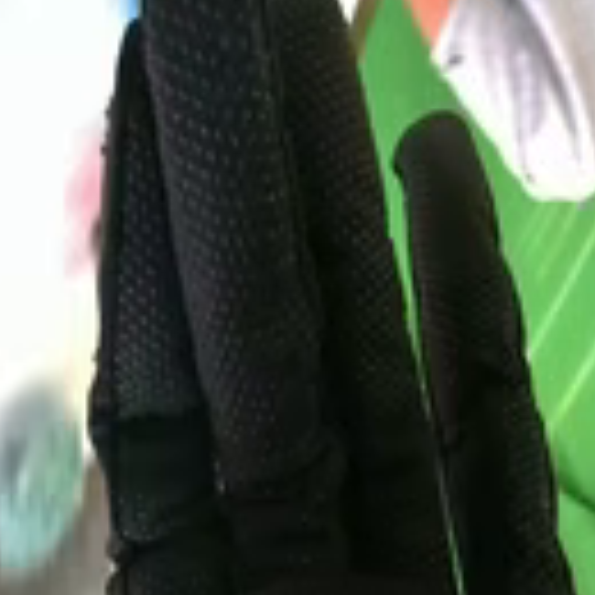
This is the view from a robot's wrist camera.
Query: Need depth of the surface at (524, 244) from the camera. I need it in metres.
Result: 1.177 metres.
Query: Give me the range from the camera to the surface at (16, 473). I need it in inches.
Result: 9.4 inches.
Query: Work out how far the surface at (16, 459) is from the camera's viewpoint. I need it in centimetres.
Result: 24.1 centimetres.
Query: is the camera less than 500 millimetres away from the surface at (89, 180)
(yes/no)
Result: Yes.
